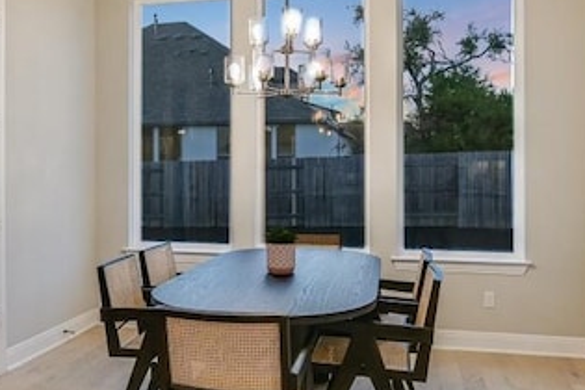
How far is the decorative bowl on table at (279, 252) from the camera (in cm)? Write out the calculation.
Opposite edges: (281, 227), (280, 277)
Actual span ≈ 24.8 cm
Apparent span = √((281 - 280)² + (277 - 227)²) = 50 px
Focal length ≈ 640 px
Depth = focal length × actual span / apparent span = 640 × 24.8 / 50 = 317.4 cm
